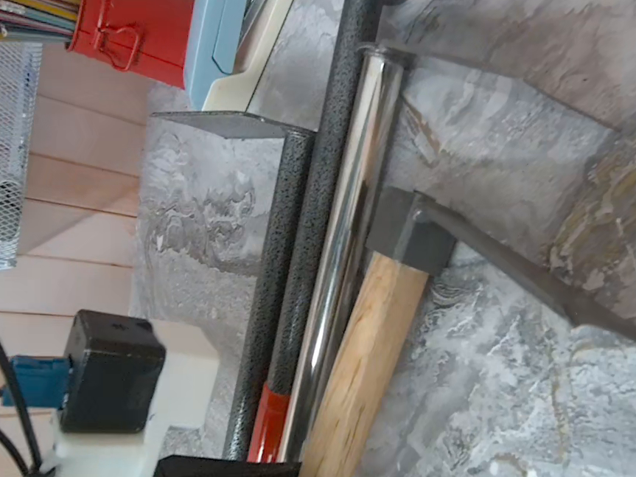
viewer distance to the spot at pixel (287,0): 400mm
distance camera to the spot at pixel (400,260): 210mm
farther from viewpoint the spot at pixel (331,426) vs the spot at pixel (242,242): the spot at pixel (242,242)
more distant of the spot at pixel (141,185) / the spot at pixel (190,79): the spot at pixel (141,185)
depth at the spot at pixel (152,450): 167mm
